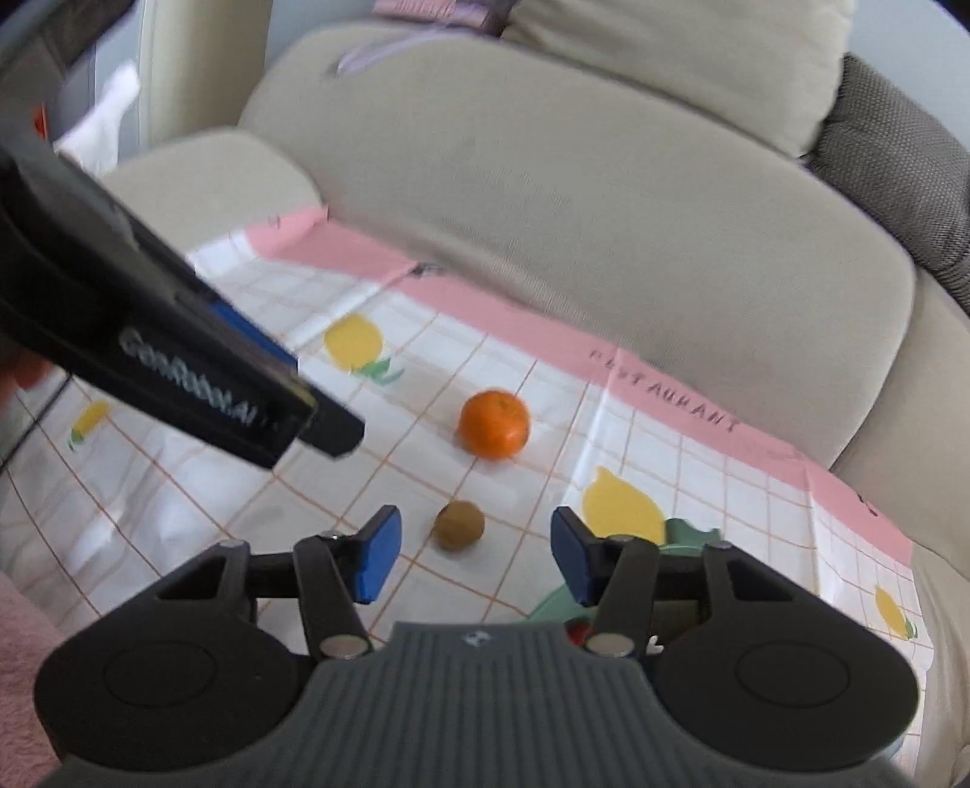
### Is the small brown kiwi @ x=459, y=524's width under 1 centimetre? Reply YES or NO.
NO

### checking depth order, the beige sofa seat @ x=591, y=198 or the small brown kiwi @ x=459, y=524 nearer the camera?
small brown kiwi

